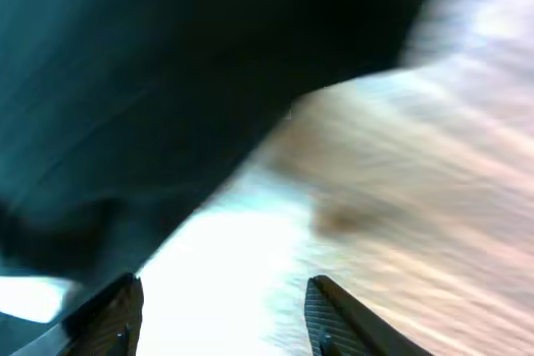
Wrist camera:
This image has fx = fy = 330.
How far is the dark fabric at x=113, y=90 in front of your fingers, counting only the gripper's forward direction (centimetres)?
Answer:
Around 3.5 cm
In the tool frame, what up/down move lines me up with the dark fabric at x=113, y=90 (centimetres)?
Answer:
5.1 cm up
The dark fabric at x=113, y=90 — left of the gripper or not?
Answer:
Yes
